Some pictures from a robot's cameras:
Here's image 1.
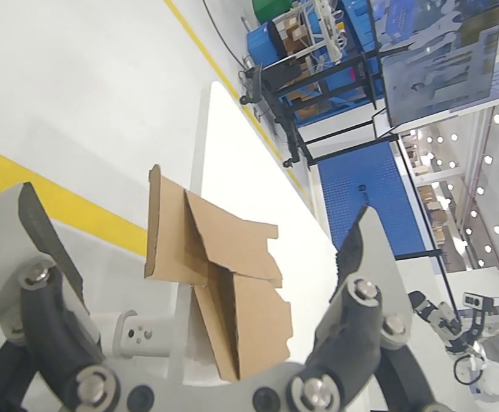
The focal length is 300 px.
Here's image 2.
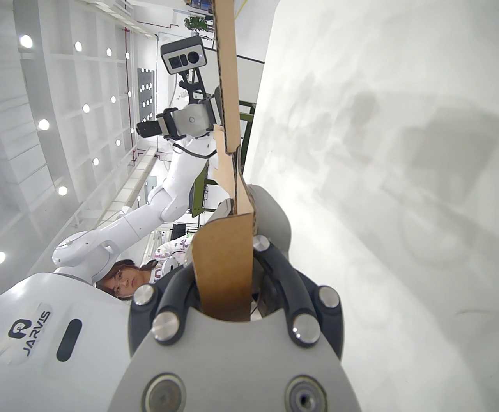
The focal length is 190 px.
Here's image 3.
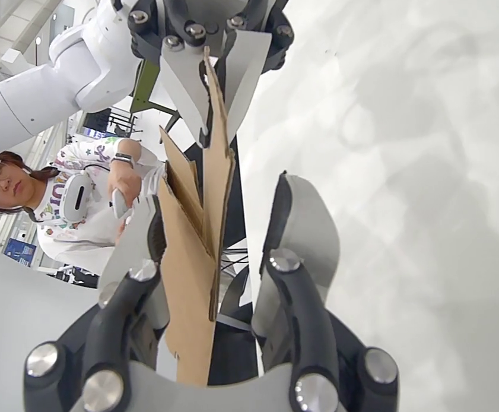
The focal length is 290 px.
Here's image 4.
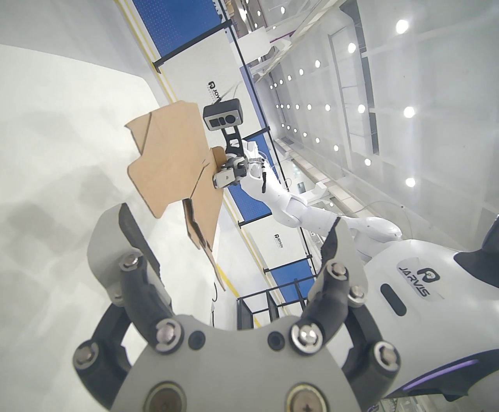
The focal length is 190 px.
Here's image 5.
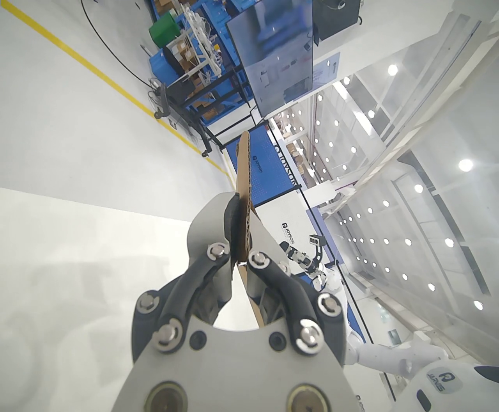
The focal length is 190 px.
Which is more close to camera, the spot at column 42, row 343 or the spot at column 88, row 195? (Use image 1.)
spot at column 42, row 343
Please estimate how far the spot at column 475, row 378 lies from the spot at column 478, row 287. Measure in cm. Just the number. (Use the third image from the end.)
5.7
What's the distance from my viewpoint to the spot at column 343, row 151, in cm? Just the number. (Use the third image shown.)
31.8
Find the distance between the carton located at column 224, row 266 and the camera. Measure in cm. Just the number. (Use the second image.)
7.2
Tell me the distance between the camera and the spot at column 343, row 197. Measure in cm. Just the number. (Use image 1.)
397.7
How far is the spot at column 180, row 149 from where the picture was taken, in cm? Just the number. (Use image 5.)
218.1
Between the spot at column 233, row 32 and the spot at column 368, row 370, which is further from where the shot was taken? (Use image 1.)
spot at column 233, row 32
